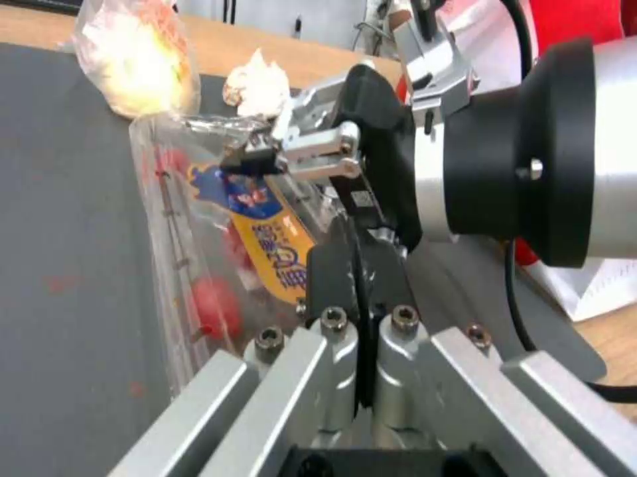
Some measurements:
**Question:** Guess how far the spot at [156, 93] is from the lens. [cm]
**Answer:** 26.9

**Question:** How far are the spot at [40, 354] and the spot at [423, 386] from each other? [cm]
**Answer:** 15.8

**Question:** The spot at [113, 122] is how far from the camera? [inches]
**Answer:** 10.7

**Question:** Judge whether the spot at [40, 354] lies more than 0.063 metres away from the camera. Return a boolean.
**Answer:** true

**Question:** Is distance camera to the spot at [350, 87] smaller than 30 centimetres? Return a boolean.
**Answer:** true

